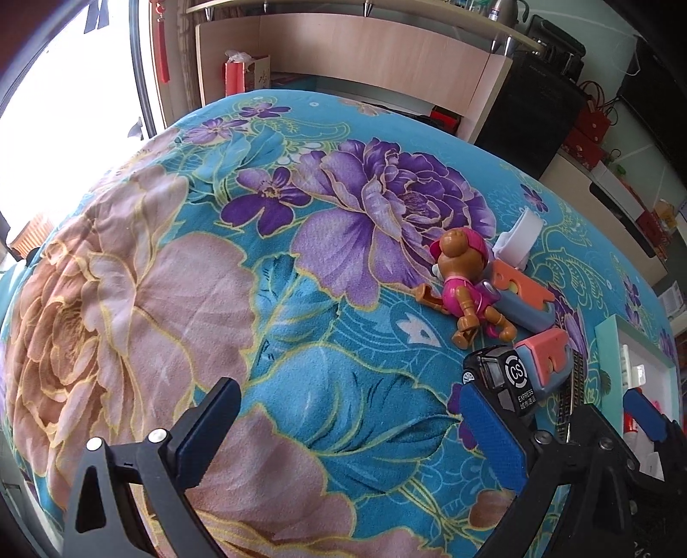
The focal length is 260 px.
The estimated depth of the point at [511, 185] from the camera is 25.9 centimeters.
The estimated depth of the point at [260, 518] from the camera is 9.0 centimeters.
The estimated depth of the point at [253, 89] from the camera is 86.4 centimeters.
The estimated depth of the point at [533, 297] from the camera is 16.1 centimeters.
The estimated depth of the point at [366, 303] from the camera is 15.5 centimeters.
The estimated depth of the point at [454, 155] from the camera is 27.0 centimeters.
The point at [454, 329] lies at roughly 15.9 centimeters from the camera.
The actual distance between the point at [253, 89] and the point at [260, 518] is close to 139.3 centimeters.
